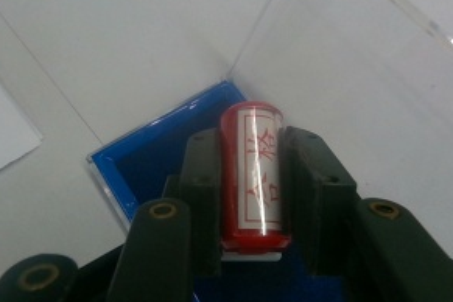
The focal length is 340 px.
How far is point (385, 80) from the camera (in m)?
0.212
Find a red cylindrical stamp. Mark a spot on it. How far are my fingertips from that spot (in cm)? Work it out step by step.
Where the fingertips would meet: at (248, 157), depth ≈ 11.2 cm
Red cylindrical stamp: at (251, 120), depth ≈ 9.6 cm
Forward = object depth - fingertip depth = 9.6 - 11.2 = -1.6 cm
Right of the fingertips ≈ 0.0 cm
Down from the fingertips ≈ -1.1 cm
Total distance = √(forward² + right² + down²) = √((-1.6)² + 0.0² + (-1.1)²) = 1.9 cm
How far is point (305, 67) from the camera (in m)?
0.212
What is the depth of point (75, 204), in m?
0.168
